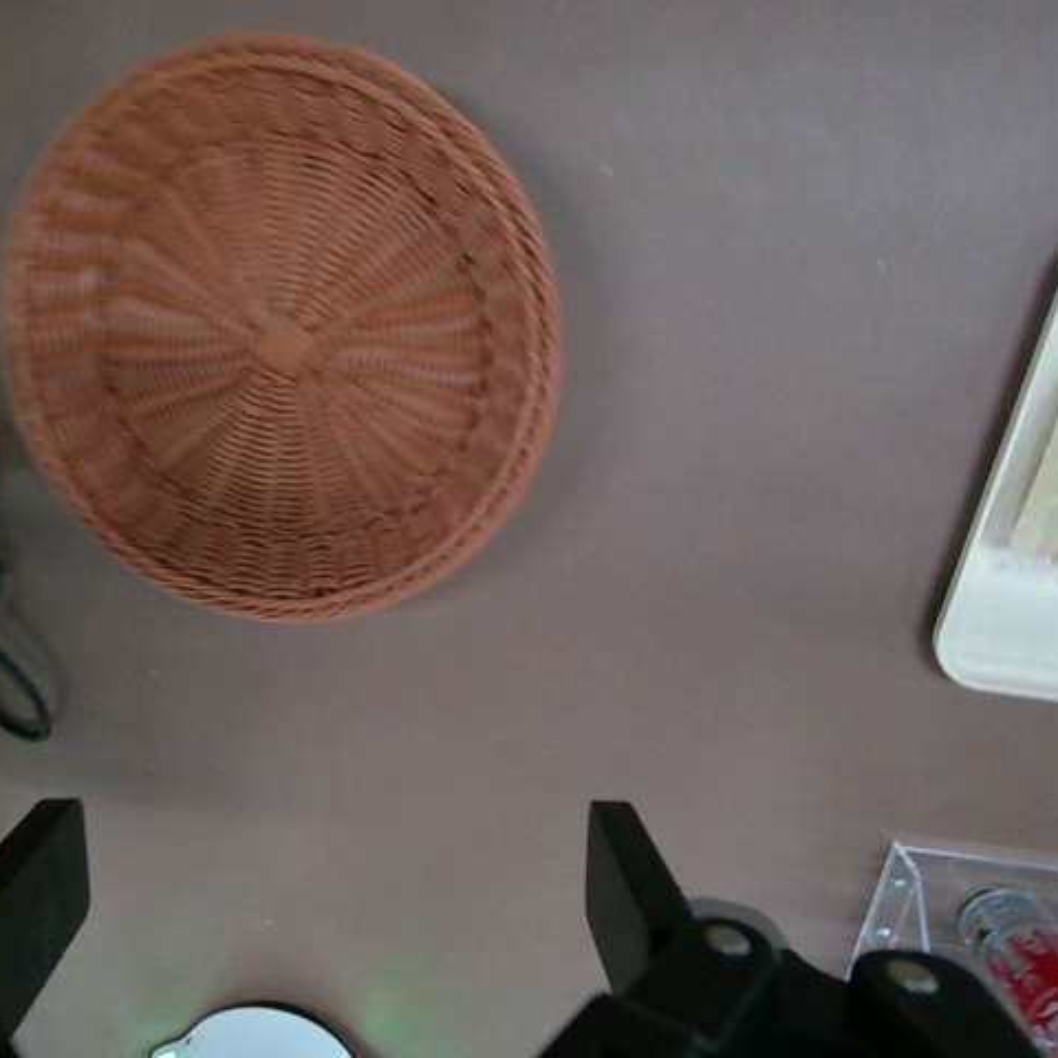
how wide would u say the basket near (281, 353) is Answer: 28.8 centimetres
